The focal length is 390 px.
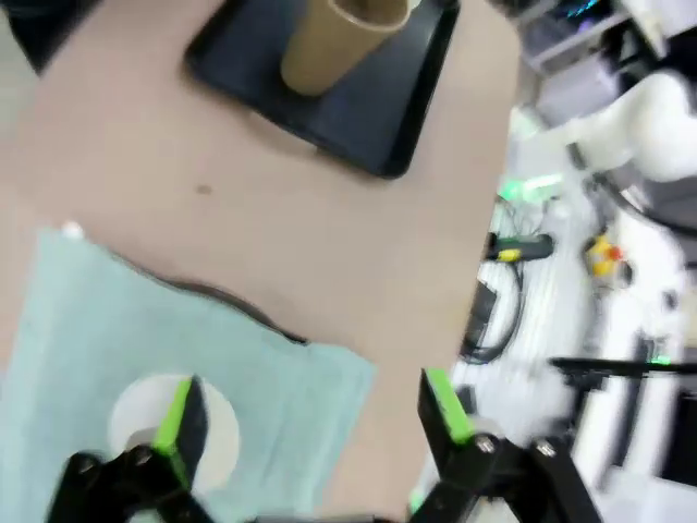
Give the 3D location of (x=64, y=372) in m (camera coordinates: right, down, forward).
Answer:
(-0.257, 0.095, 0.298)

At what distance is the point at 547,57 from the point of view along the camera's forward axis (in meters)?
1.871

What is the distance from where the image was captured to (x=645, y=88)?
47.1 cm

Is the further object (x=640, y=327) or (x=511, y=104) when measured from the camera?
(x=640, y=327)

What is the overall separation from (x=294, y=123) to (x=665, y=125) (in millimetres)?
567

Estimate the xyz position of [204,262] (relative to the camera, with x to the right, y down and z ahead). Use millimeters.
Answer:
(-134, -8, 375)

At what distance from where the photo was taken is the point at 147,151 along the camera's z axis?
358 mm

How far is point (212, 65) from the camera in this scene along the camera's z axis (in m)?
0.387

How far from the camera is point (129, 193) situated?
0.349 meters

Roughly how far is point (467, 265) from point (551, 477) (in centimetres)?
44.6

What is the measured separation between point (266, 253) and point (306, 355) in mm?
112

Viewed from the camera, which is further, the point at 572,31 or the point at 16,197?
the point at 572,31

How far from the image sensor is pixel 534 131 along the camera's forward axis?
2.541ft

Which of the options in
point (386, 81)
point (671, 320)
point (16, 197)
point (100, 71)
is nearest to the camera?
point (16, 197)

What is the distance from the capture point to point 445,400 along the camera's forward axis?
0.118m

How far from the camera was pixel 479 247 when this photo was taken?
518 millimetres

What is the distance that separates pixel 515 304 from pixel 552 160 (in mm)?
294

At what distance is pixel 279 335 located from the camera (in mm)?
375

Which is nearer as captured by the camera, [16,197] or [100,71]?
[16,197]

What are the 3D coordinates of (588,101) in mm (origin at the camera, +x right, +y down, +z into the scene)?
(1310, -887, 1662)

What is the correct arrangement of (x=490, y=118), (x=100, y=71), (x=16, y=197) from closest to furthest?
(x=16, y=197) < (x=100, y=71) < (x=490, y=118)

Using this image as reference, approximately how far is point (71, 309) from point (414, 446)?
0.412 m

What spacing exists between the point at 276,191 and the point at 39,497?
1.376 feet
